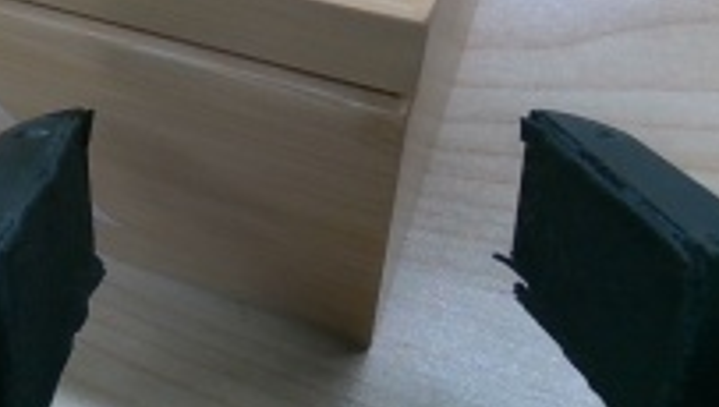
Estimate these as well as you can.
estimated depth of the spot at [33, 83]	9.1 centimeters
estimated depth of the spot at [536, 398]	14.6 centimeters
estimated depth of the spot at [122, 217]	12.6 centimeters
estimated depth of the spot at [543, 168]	9.6 centimeters
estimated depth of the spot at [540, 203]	9.8 centimeters
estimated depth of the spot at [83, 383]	14.2 centimeters
